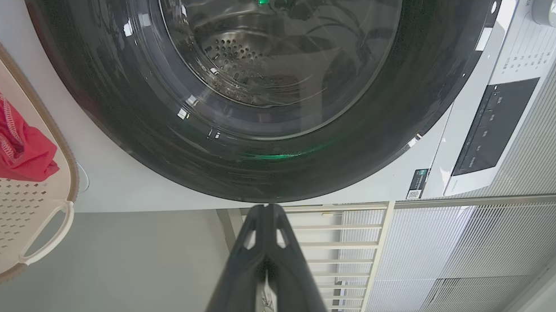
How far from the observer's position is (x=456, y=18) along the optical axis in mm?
303

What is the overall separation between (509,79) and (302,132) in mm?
270

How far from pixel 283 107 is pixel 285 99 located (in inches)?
0.50

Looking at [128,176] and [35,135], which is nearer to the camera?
[35,135]

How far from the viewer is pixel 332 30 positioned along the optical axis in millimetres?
379

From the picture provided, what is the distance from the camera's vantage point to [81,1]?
309mm

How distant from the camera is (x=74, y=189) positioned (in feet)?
1.41

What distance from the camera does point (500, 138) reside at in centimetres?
39.3

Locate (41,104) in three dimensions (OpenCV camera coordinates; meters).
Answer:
(-0.342, -0.076, 0.384)

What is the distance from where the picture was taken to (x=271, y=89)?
0.43 m

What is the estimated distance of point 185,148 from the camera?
0.42m

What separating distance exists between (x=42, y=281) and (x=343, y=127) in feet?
2.20

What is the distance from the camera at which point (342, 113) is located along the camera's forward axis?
0.41 meters

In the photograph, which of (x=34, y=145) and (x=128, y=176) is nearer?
(x=34, y=145)

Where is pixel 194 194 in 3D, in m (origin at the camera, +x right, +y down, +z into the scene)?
(-0.140, 0.066, 0.455)

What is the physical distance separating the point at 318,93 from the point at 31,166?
1.239 ft

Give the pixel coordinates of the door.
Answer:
[130, 111]

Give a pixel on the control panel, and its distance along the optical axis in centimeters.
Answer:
(491, 128), 38.6 centimeters
